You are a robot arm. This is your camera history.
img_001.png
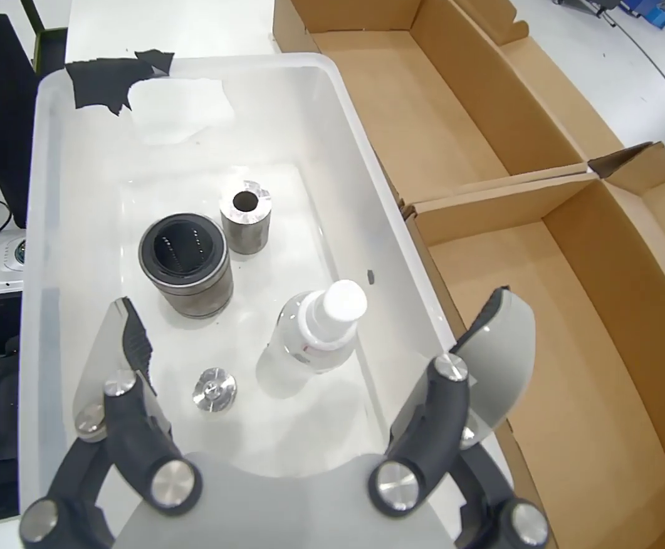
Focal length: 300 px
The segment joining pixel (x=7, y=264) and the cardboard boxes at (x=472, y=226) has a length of 25.5 inches.
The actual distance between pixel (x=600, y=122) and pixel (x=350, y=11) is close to 15.6 inches.
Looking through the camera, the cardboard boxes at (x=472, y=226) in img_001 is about 11.2 inches away.
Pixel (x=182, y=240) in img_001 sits 7.4 inches from the camera.
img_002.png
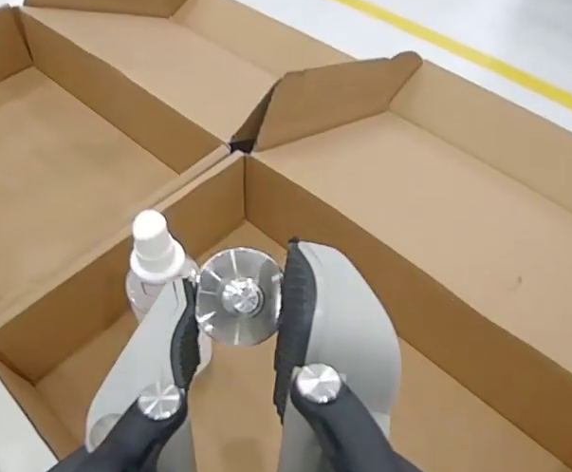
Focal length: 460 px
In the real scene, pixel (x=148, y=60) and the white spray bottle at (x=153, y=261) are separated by 11.4 inches, point to point.
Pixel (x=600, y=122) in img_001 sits 17.9 inches from the camera.
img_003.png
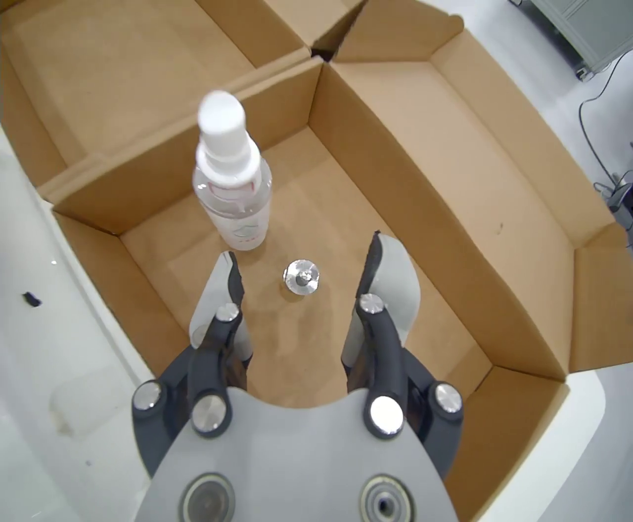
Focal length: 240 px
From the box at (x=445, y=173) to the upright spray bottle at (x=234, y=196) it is 6.6 inches.
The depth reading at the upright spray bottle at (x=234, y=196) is 4.1 inches.
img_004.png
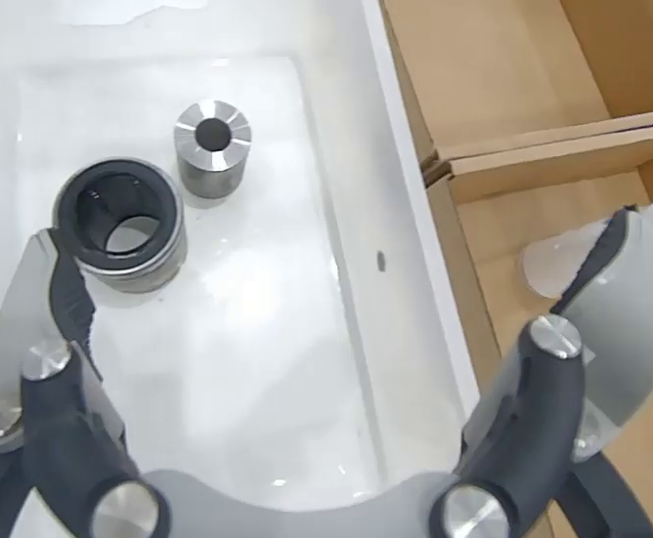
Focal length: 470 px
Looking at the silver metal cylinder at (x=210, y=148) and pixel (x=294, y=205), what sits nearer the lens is the silver metal cylinder at (x=210, y=148).
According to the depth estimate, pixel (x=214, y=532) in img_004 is 2.4 inches from the camera.
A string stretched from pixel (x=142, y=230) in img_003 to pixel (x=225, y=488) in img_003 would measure 7.8 inches.
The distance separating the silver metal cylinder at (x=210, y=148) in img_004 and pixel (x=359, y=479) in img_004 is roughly 7.6 inches.
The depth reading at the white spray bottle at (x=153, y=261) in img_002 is 7.8 inches.
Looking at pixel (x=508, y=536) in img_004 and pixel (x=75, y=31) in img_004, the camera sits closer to pixel (x=508, y=536) in img_004.
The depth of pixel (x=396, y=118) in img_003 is 7.2 inches.
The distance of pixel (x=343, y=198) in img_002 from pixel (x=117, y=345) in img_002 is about 7.2 inches.
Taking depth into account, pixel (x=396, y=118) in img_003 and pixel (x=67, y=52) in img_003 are 12.8 inches apart.
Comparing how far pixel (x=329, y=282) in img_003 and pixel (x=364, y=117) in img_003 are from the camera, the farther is pixel (x=329, y=282) in img_003.
